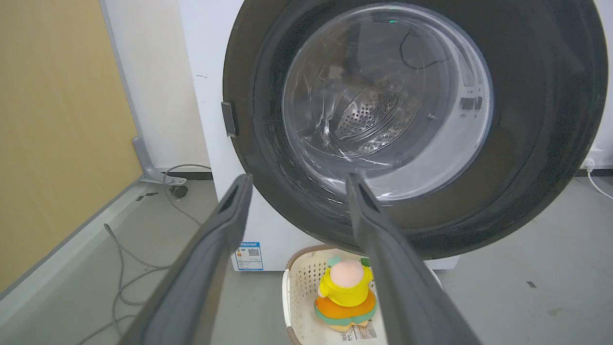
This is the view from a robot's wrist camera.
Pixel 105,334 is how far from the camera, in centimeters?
Around 53.7 centimetres.
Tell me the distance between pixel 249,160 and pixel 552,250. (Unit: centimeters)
Around 97.6 centimetres.
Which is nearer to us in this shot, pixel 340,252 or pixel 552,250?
Pixel 340,252.
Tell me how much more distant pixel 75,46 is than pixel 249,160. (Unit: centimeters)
Around 23.8 centimetres.
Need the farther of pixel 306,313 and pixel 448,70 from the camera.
Pixel 306,313.
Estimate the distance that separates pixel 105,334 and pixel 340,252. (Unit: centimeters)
Around 59.5 centimetres.
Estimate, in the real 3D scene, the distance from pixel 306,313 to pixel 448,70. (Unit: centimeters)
Around 60.2 centimetres.
